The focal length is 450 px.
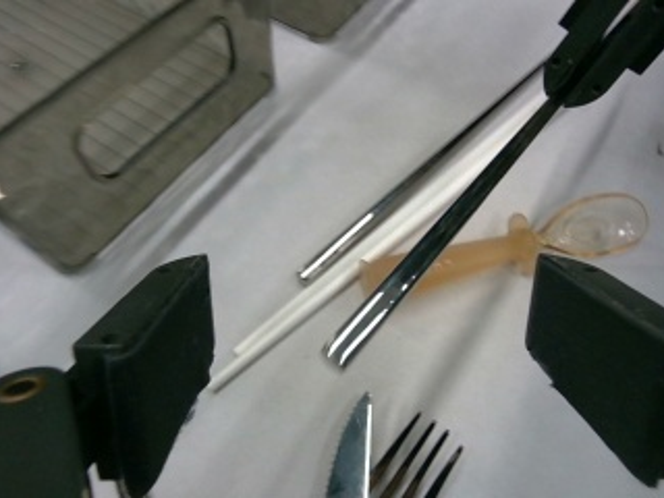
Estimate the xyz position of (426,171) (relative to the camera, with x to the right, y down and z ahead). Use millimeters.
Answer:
(48, -39, 227)

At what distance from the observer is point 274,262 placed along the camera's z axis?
0.201m

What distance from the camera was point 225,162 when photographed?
0.228 meters

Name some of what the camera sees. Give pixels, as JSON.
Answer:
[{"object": "metal chopstick", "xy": [436, 235]}]

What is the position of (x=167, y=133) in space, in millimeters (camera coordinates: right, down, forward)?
(-72, -50, 197)

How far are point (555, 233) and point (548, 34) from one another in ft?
0.504

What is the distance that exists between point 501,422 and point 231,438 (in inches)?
3.98

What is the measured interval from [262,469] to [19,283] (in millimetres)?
132

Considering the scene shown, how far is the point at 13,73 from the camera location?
254 millimetres

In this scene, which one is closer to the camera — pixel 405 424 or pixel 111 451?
pixel 111 451

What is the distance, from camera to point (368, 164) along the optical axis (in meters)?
0.229

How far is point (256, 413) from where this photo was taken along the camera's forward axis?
0.556 ft

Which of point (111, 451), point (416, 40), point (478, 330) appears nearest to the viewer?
point (111, 451)

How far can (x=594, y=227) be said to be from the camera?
21.2cm

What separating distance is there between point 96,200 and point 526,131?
0.167 meters

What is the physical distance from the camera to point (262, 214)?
0.213 m

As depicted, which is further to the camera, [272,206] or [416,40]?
[416,40]

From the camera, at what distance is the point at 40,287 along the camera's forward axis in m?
0.193
